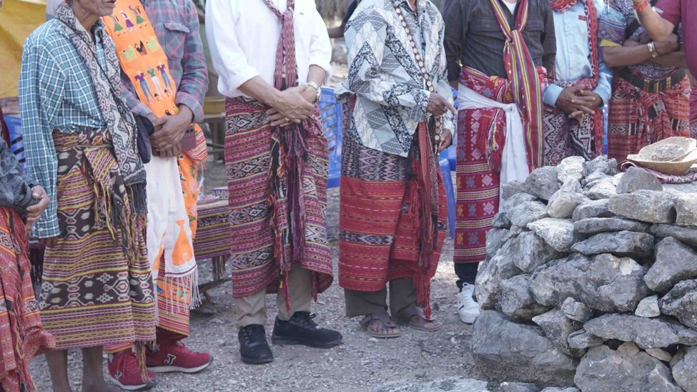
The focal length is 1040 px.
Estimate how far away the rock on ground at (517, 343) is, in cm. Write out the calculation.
Opposite edges: (470, 345), (577, 361)
Physical size ≈ 41.0 cm
Apparent size = √((577 - 470)² + (361 - 345)²) = 108 px
Depth = focal length × physical size / apparent size = 1040 × 41.0 / 108 = 394.8 cm
